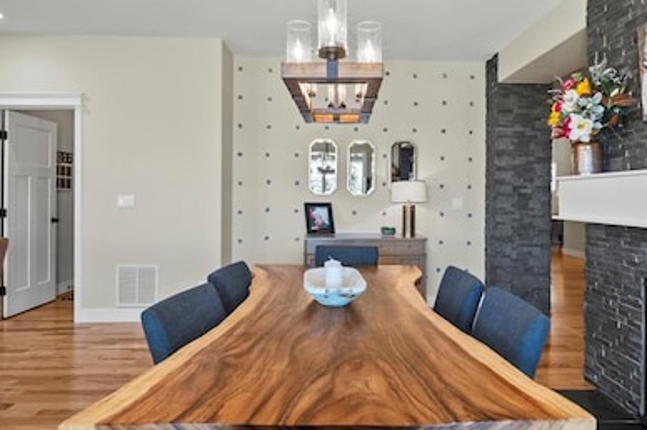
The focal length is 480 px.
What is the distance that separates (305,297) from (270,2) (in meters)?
2.62

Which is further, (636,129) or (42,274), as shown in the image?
(42,274)

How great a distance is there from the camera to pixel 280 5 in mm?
3828

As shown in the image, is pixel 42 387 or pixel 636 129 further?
pixel 42 387

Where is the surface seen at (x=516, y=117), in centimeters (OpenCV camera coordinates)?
(201, -102, 488)

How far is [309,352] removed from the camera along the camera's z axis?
54.2 inches

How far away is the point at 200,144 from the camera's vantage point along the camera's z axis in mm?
4767

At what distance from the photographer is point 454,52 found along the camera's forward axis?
4.92 m

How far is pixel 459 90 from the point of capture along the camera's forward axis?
17.2 ft

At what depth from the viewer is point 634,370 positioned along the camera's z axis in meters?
2.65

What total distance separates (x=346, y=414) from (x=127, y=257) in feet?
14.1

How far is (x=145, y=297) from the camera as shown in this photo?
15.9ft

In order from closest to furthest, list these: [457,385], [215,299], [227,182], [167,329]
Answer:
[457,385] → [167,329] → [215,299] → [227,182]

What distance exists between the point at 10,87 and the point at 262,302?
4.20 meters

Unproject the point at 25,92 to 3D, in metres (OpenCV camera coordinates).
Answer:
(-2.83, -1.18, 4.78)

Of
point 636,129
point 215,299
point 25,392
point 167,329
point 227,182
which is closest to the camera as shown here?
point 167,329

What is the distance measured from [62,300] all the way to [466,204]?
15.6ft

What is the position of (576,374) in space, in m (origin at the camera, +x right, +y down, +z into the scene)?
(1.78, 1.12, 3.29)

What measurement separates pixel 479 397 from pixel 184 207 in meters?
4.15

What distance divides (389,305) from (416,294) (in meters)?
0.27

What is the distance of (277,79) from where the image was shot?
529cm

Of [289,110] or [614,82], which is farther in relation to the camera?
[289,110]

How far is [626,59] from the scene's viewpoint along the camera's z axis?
9.01 feet
